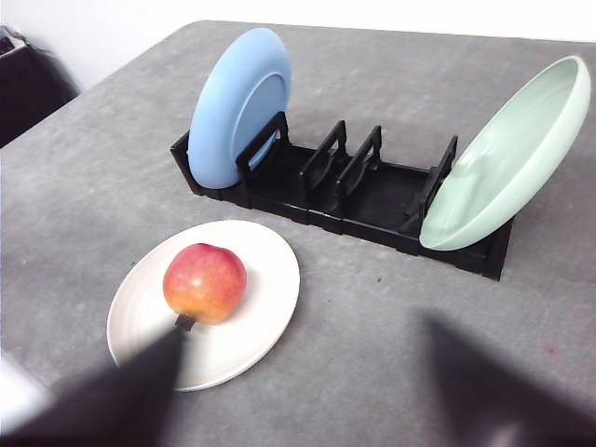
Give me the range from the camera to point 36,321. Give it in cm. Looks like 48.2 cm.
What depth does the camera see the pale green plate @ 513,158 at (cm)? I'd say 41.8 cm.
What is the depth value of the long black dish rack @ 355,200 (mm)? It's 512 mm away.
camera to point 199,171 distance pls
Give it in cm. Point 199,171 sits about 47.3 cm away.
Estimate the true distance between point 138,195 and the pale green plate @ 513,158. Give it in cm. About 48.7 cm.
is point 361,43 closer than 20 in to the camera No.
